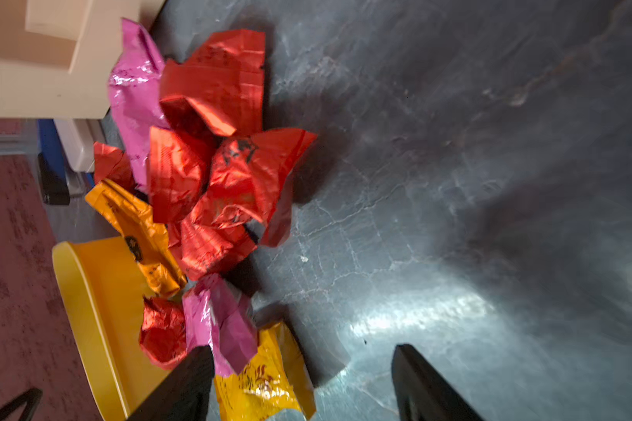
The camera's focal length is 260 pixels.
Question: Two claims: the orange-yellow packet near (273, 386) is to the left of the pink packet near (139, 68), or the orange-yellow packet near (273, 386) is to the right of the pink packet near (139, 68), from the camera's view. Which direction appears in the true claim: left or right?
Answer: right

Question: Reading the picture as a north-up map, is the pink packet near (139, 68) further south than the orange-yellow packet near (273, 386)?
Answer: no

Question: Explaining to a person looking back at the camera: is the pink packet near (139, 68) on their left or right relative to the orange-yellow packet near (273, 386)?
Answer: right

